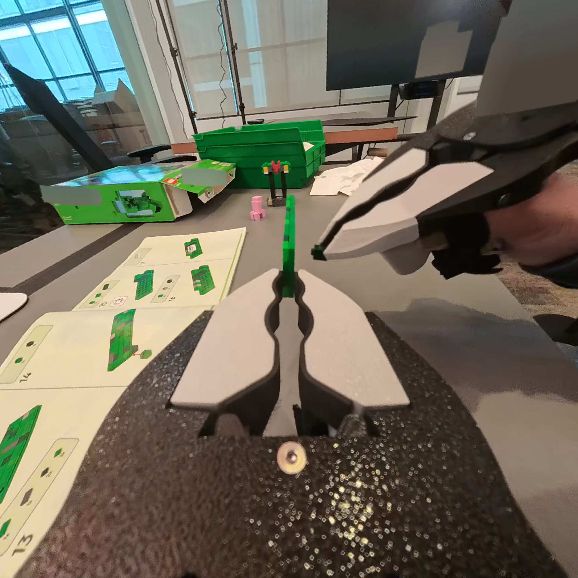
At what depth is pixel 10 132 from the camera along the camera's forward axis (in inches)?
106.65

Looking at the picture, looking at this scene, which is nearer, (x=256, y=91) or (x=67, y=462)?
(x=67, y=462)

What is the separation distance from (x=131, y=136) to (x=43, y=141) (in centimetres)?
102.8

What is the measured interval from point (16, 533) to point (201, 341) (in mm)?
166

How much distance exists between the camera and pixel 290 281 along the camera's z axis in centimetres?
13.4

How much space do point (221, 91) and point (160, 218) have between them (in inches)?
164.45

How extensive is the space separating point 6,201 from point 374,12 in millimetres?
3783

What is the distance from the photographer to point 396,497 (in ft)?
0.145

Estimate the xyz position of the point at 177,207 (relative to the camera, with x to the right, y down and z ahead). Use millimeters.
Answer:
(-219, -160, 477)

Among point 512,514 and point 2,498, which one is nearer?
point 512,514

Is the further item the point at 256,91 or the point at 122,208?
the point at 256,91

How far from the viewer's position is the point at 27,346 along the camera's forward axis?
8.56 inches

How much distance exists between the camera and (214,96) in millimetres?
3590

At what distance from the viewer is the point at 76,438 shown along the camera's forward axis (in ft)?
0.535

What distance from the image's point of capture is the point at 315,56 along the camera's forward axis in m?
3.144

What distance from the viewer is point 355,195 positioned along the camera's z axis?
0.544 feet

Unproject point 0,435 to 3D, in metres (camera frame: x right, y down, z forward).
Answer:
(-0.200, 0.102, 0.168)
